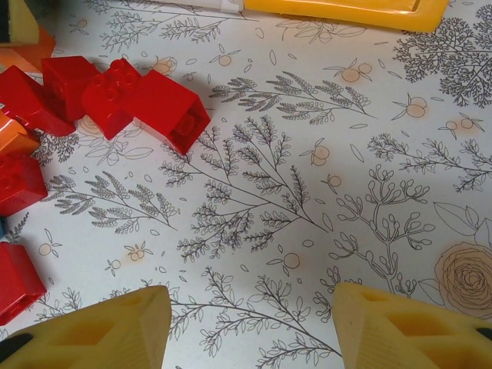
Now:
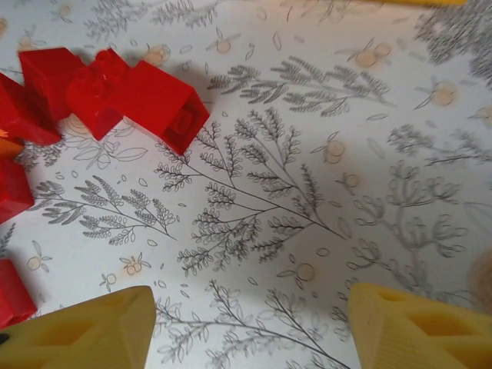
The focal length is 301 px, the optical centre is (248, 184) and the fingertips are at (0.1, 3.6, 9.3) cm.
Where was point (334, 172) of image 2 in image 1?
[319, 173]
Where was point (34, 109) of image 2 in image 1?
[53, 111]
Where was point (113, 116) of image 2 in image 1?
[123, 118]
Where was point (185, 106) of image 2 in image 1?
[189, 111]
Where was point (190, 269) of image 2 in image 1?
[188, 256]
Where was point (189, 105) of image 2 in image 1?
[193, 110]
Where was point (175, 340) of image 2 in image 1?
[173, 320]
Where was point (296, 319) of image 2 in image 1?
[282, 302]
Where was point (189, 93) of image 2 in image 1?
[194, 100]
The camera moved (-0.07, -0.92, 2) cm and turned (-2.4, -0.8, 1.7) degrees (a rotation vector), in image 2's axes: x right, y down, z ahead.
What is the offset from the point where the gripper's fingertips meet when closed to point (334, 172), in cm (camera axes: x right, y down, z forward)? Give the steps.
Same point in image 1: (319, 173)
Lens distortion: small
Corrected for the turn = (319, 173) rotated by (2.4, 0.8, -1.7) degrees = (323, 158)
Shift in y = 158 - 172 = -14 px
Pixels from centre = 158 - 184 = -26 px
Depth = (focal length × move down - pixels from centre × move ahead) / shift = (301 × (-0.92) - (-26) × 2) / (-14) = (-276.92 - (-52)) / (-14) = -224.92 / (-14) = 16.1 cm
Right of the camera = (x - centre x) × depth / focal length = (334 - 248) × 16.1 / 301 = 4.6 cm
Down from the camera = (y - centre y) × depth / focal length = (172 - 184) × 16.1 / 301 = -0.6 cm
From the fingertips = (right, down, depth) - fingertips = (4.6, -0.6, 16.1) - (0.1, 3.6, 9.3) = (4.5, -4.2, 6.8) cm
Between the fingers? no
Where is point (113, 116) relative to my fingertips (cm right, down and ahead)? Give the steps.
Same point in image 1: (123, 118)
Lens distortion: small
Corrected for the turn = (123, 118) rotated by (2.4, 0.8, -1.7) degrees = (125, 109)
Shift in x = 125 - 113 = 12 px
Pixels from centre = 125 - 248 = -123 px
Depth = (focal length × move right - pixels from centre × move ahead) / shift = (301 × (-0.07) - (-123) × 2) / 12 = (-21.07 - (-246)) / 12 = 224.93 / 12 = 18.7 cm
Right of the camera = (x - centre x) × depth / focal length = (113 - 248) × 18.7 / 301 = -8.4 cm
Down from the camera = (y - centre y) × depth / focal length = (116 - 184) × 18.7 / 301 = -4.2 cm
From the fingertips = (right, down, depth) - fingertips = (-8.4, -4.2, 18.7) - (0.1, 3.6, 9.3) = (-8.5, -7.8, 9.4) cm
Between the fingers? no
